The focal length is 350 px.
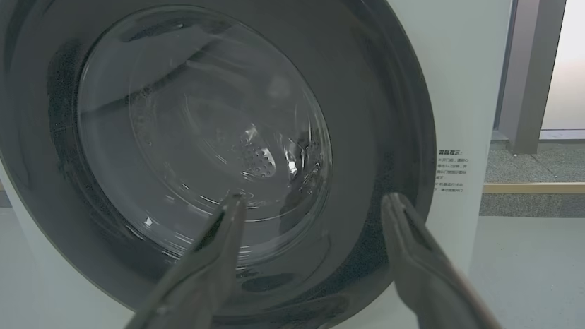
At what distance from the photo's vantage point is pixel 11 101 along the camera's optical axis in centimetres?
38.5

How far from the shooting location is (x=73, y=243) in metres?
0.450

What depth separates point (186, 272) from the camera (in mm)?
79

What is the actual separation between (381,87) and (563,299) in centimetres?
78.2

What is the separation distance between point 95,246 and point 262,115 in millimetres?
272

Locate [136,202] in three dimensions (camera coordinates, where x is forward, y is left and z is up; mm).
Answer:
(468, 204, -50)

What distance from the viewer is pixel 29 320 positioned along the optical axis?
2.718ft

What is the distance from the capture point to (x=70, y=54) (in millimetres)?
367

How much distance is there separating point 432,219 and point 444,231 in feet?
0.067

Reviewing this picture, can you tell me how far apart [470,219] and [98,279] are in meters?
0.459

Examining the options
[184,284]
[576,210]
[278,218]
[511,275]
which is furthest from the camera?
[576,210]

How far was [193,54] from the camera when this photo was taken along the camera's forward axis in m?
0.371

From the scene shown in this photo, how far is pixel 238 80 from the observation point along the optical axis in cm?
37.6

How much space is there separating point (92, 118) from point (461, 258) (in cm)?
45.2

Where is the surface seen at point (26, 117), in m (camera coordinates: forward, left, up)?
(0.396, 0.296, 0.052)

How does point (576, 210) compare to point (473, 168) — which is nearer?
point (473, 168)

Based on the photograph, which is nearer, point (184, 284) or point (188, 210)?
point (184, 284)

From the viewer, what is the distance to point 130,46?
1.221 feet

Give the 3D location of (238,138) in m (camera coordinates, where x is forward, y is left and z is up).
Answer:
(0.419, 0.064, 0.031)

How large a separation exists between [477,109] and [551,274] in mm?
741

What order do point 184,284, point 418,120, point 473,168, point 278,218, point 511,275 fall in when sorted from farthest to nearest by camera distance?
point 511,275 > point 278,218 > point 473,168 > point 418,120 > point 184,284

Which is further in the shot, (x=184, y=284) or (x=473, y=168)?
(x=473, y=168)

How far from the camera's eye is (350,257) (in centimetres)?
35.9
